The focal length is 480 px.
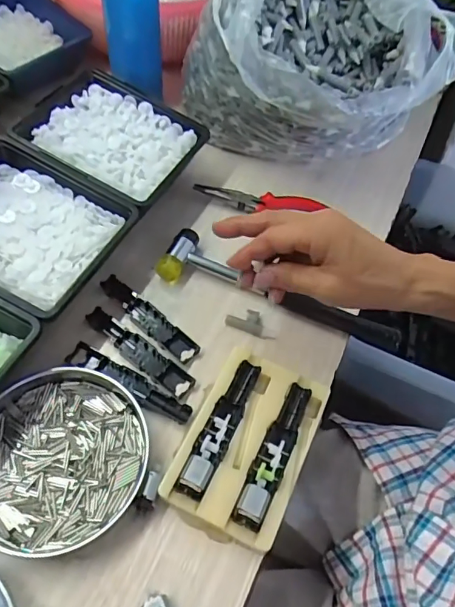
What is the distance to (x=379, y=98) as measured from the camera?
1.550 feet

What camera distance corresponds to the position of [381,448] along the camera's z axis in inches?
18.51

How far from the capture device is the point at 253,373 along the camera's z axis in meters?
0.406

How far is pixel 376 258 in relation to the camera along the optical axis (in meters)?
0.346

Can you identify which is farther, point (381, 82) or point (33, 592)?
point (381, 82)

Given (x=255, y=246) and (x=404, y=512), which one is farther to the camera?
(x=404, y=512)

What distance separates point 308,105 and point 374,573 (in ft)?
1.382

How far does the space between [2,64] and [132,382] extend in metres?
0.530

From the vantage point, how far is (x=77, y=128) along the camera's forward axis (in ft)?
1.657

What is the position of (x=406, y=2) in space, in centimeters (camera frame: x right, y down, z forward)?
(18.6, -31.4, 50.2)

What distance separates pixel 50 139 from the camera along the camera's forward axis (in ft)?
1.597

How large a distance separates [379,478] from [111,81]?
0.506m

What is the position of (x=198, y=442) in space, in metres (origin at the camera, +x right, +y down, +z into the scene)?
(-0.023, 0.107, 0.368)

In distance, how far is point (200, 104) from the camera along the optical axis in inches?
22.46

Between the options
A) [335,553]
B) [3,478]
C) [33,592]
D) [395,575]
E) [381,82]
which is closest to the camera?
[33,592]

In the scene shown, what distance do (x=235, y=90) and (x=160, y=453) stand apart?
1.219 feet

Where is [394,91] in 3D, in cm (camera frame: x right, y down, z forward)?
(16.7, -21.2, 48.0)

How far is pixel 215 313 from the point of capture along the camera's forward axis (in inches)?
18.00

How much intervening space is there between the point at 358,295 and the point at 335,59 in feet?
1.038

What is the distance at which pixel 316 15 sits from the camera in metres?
0.529

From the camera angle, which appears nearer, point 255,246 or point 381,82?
point 255,246

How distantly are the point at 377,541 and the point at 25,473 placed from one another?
0.985 ft

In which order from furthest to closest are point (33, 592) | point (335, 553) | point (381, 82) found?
1. point (381, 82)
2. point (335, 553)
3. point (33, 592)
